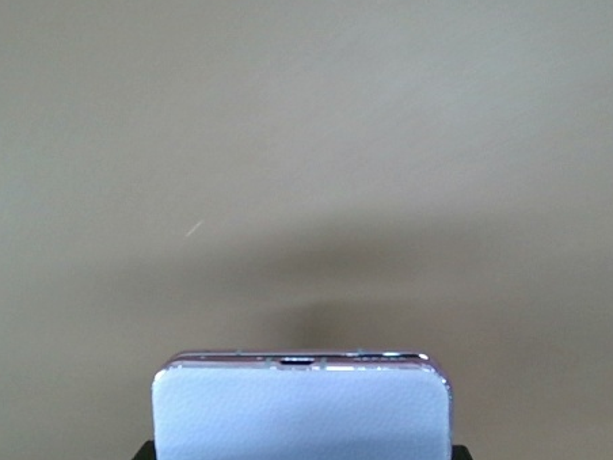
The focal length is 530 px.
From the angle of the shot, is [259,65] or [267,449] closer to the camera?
[267,449]

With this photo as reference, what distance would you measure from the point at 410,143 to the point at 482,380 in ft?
0.42

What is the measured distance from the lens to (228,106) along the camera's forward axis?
0.27m

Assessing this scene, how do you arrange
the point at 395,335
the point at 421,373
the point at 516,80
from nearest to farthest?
the point at 421,373, the point at 516,80, the point at 395,335

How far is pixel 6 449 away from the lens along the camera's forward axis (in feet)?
0.99

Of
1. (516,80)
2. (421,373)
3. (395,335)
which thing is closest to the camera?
(421,373)

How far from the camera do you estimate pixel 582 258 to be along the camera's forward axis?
25.6 cm

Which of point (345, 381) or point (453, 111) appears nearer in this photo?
point (345, 381)

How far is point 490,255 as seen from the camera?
260 mm

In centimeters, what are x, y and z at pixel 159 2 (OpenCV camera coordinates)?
(-7.0, -10.9, 26.2)

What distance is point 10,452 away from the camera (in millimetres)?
301

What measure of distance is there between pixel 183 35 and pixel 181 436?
0.644 feet

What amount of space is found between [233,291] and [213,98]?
97 millimetres

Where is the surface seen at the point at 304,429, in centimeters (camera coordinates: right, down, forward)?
(0.0, 5.1, 13.1)

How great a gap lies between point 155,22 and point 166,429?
20.1 cm

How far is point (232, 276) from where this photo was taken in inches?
10.83

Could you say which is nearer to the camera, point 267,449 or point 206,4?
point 267,449

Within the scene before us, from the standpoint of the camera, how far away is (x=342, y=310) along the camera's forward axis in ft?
0.89

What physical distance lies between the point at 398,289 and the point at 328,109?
3.80 inches

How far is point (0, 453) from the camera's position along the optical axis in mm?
301

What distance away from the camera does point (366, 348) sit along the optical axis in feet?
0.89

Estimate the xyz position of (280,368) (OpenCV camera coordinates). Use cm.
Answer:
(-0.7, 3.5, 13.3)

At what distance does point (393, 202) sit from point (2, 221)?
0.20 meters
